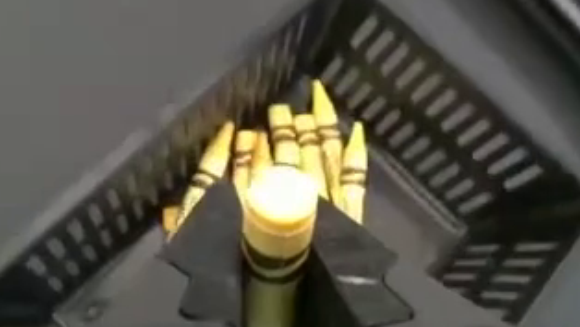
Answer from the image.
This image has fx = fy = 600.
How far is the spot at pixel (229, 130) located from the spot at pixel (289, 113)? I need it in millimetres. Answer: 27 millimetres
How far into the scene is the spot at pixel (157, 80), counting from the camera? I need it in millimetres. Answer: 223 millimetres
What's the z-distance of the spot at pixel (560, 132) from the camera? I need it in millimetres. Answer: 262 millimetres
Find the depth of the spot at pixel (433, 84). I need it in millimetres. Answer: 204 millimetres
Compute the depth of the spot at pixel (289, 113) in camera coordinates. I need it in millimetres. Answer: 222 millimetres
